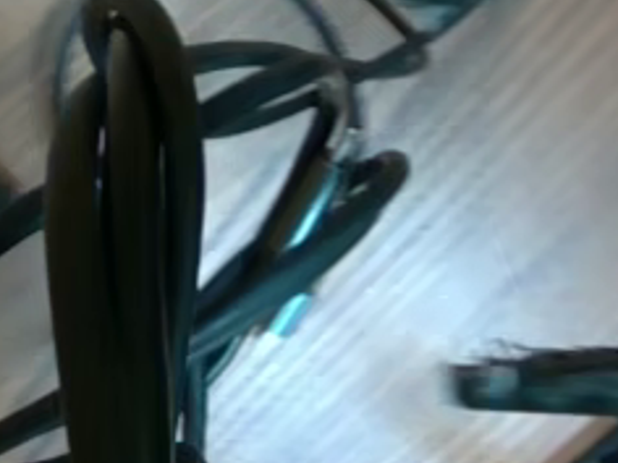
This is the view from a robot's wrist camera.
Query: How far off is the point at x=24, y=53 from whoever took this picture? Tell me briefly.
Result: About 276mm.
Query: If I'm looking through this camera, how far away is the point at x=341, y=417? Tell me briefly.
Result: Approximately 365mm.
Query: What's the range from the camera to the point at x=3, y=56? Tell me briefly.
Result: About 274mm.
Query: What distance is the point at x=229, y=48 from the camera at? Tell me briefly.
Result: Around 298mm.
